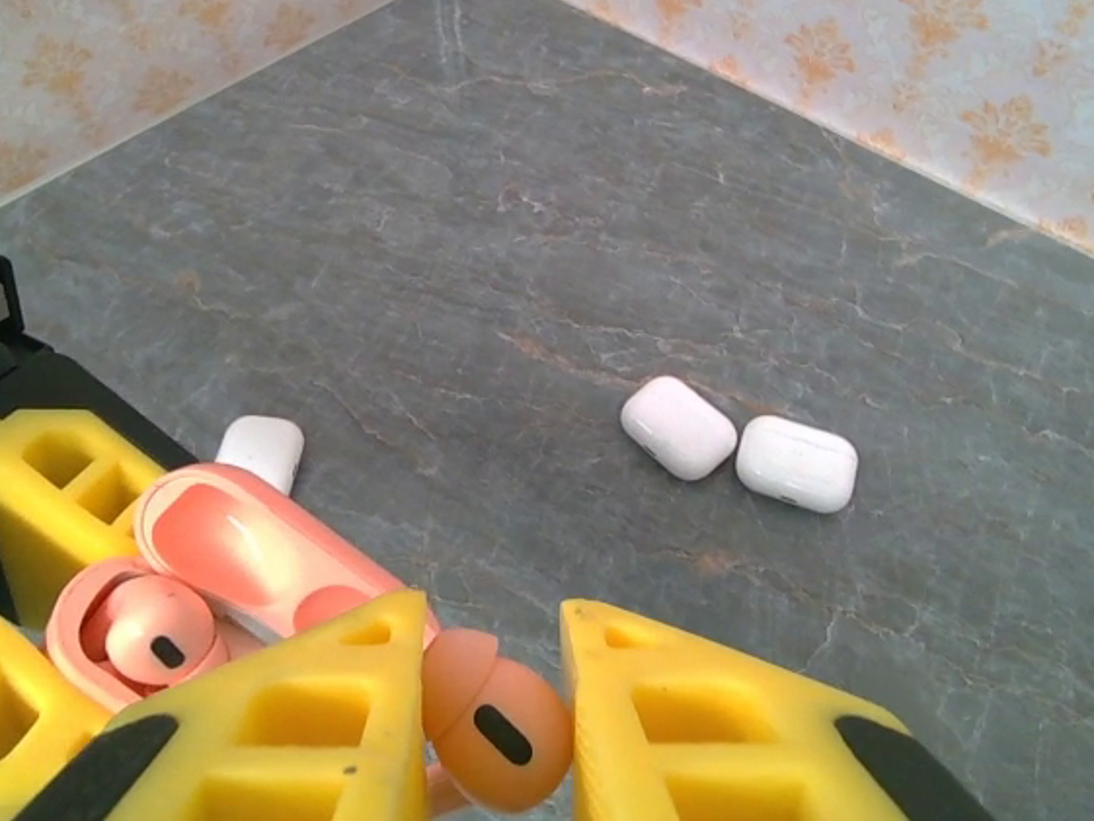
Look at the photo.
the depth move for the pink earbud to reach the white charging case seen at (800, 465), relative to the camera, is farther
To reach the pink earbud, the white charging case seen at (800, 465) would have to move horizontally in the image, toward the left.
